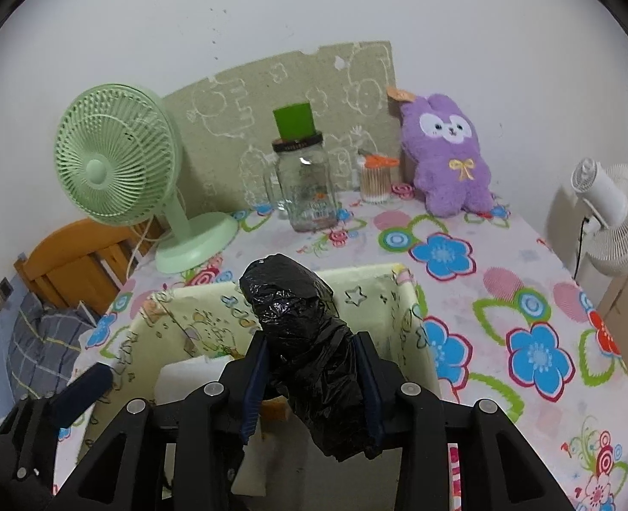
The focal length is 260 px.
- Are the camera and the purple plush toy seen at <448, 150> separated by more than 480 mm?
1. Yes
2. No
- 2. No
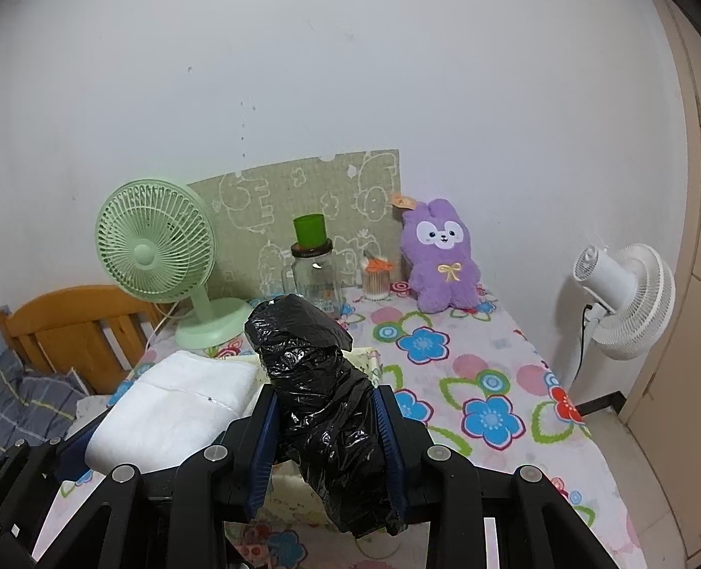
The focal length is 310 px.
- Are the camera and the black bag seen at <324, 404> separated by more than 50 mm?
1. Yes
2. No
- 1. Yes
